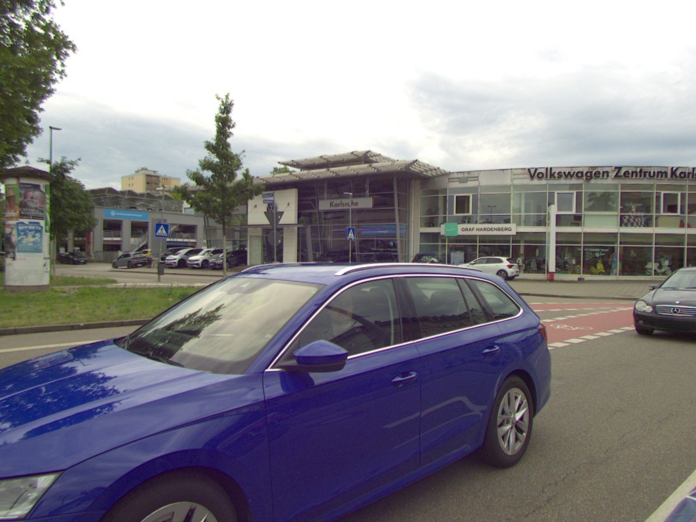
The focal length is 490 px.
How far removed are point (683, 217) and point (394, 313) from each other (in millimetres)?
39832

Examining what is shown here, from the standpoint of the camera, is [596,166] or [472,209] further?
[472,209]

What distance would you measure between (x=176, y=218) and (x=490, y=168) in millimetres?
53989

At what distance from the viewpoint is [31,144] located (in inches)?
993

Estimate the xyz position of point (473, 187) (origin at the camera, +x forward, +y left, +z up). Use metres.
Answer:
(36.44, -9.05, 5.20)

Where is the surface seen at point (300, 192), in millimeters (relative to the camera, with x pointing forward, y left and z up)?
(41795, 4125, 5663)

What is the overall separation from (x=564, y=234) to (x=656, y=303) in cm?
2611

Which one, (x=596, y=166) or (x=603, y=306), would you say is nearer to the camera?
(x=603, y=306)

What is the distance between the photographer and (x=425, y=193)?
123ft

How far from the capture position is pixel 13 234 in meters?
15.7

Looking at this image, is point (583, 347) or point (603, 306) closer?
point (583, 347)

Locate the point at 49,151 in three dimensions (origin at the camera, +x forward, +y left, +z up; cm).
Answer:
(2745, 1759, 622)

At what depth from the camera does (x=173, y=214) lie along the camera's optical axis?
73958mm

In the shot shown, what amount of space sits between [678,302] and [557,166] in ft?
84.3

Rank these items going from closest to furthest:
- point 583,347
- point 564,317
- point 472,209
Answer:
point 583,347 < point 564,317 < point 472,209

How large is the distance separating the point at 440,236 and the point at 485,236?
326 centimetres

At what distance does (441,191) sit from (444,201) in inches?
32.1

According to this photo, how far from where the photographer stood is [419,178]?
37.2 metres

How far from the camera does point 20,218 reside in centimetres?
1577

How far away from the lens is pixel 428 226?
3688cm

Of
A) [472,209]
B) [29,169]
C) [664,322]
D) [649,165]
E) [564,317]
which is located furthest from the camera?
[472,209]

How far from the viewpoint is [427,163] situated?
3247cm

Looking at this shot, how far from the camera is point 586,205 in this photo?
1445 inches
